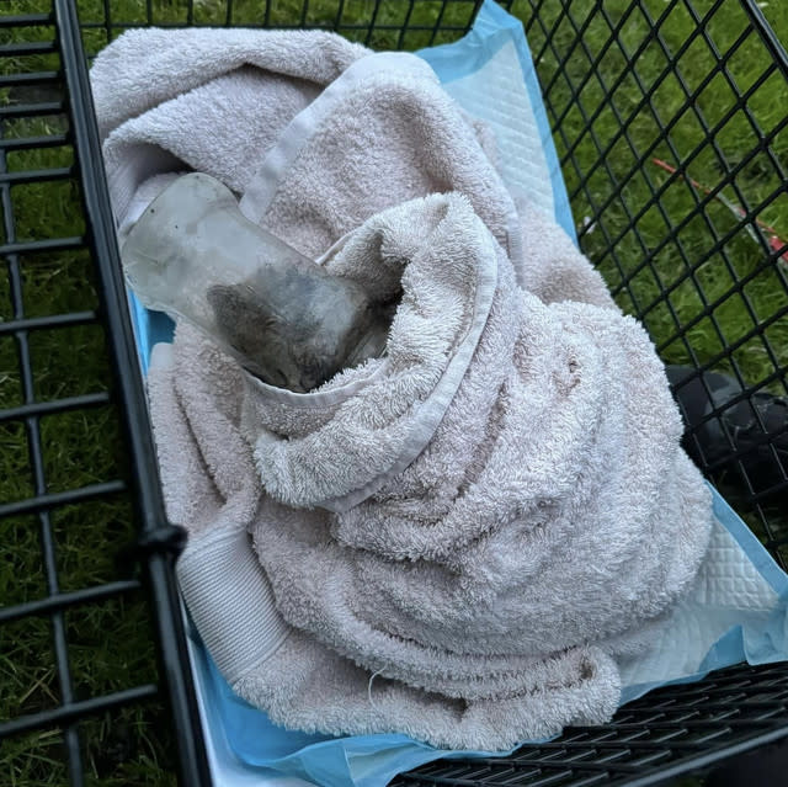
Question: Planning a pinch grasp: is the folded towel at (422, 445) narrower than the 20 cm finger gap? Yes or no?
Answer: no

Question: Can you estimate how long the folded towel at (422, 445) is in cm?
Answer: ~48.0 cm

